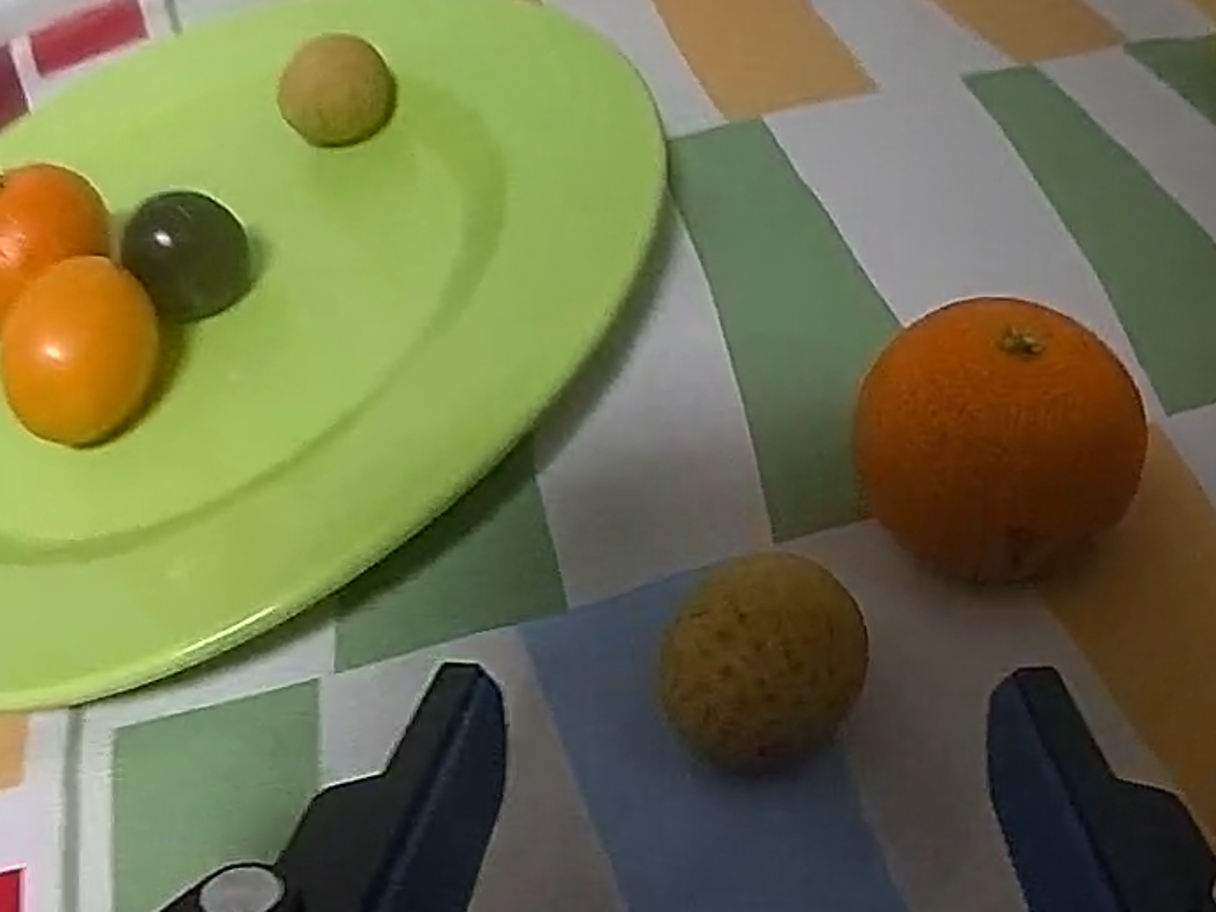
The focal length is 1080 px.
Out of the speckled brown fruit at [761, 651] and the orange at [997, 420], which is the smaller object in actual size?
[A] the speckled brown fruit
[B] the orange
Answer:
A
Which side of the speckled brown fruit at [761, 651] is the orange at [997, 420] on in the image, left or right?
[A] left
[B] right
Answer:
B
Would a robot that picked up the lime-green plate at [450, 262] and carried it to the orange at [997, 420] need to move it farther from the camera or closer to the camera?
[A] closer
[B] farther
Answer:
A
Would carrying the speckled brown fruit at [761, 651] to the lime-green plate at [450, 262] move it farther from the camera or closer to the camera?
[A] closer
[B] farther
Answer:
B
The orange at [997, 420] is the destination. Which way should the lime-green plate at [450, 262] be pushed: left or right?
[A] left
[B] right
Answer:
B
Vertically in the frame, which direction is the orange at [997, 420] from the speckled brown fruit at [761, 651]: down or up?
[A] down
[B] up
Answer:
B
